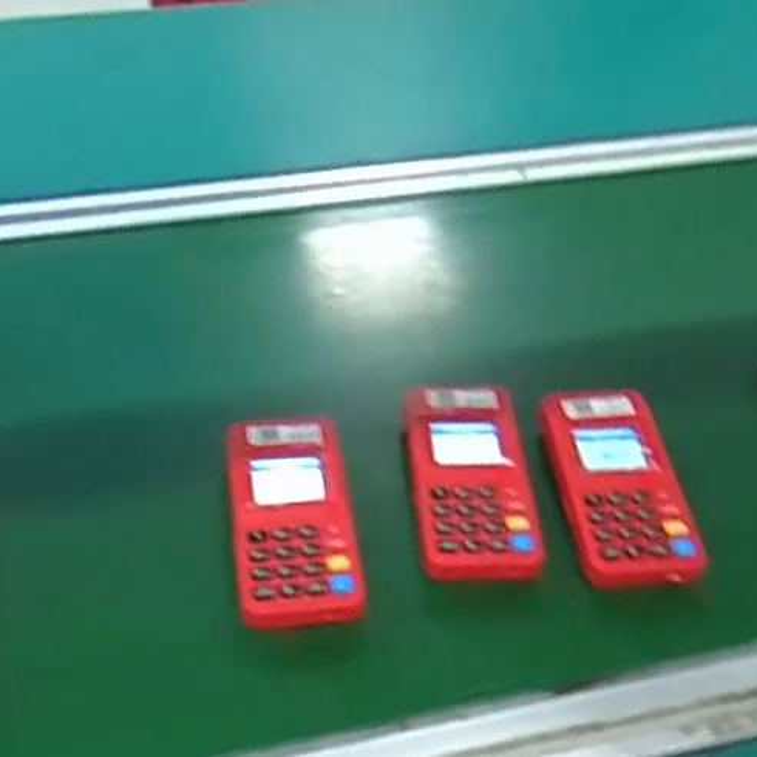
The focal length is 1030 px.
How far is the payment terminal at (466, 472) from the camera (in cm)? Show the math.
Opposite edges: (457, 386), (487, 581)
Actual size ≈ 10.9 cm
Size in pixels = √((487 - 457)² + (581 - 386)²) = 197 px
Depth = focal length · actual size / size in pixels = 1030 · 10.9 / 197 = 57.0 cm
